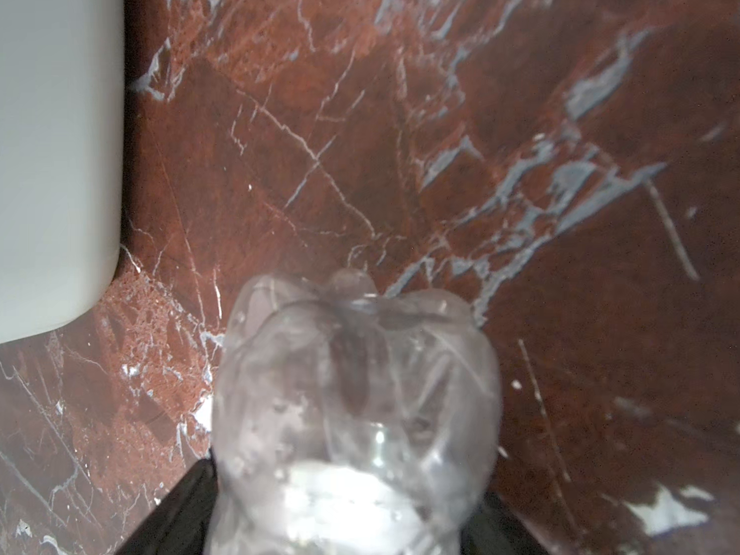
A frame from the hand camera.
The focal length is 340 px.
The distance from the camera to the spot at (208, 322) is 14.4 centimetres.
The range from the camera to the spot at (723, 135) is 7.6 centimetres.
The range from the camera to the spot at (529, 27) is 8.7 centimetres.
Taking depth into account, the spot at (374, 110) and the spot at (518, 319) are 7.0 centimetres apart.
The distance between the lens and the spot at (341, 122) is 10.9 centimetres.
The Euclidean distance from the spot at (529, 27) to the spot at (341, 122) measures 5.3 centimetres.
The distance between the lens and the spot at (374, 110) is 10.4 centimetres.
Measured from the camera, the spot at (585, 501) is 9.1 centimetres away.
